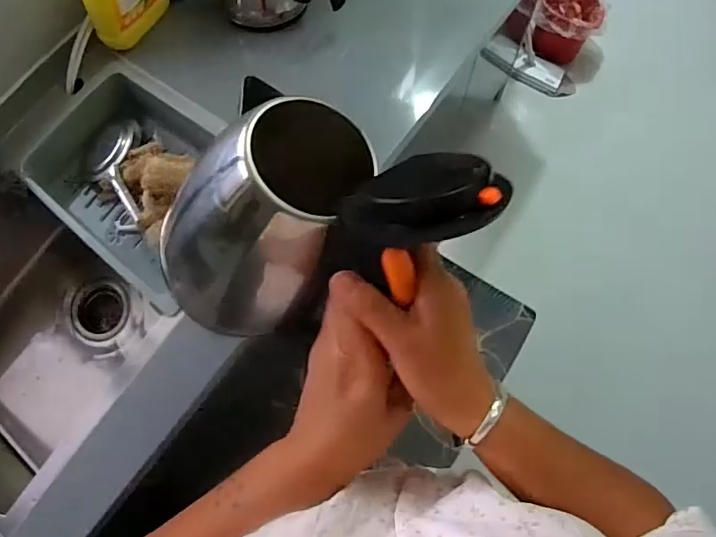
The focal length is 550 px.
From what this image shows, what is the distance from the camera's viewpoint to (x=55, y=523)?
55.9 centimetres

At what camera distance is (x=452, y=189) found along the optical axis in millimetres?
282

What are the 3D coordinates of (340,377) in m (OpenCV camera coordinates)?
(-0.011, 0.070, 0.351)

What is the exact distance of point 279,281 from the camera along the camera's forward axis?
43.1 centimetres

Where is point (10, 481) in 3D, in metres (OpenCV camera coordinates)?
(-0.535, 0.349, 0.692)

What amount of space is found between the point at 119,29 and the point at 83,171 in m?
0.241

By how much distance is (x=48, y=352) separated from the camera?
82.6 centimetres

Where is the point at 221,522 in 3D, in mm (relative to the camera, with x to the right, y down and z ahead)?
(-90, 174, 338)

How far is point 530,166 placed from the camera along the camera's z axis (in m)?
1.710

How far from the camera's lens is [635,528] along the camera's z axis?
327 mm

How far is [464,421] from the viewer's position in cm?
34.0

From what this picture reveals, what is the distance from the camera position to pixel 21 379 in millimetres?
791

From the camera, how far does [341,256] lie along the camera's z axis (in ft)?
1.117
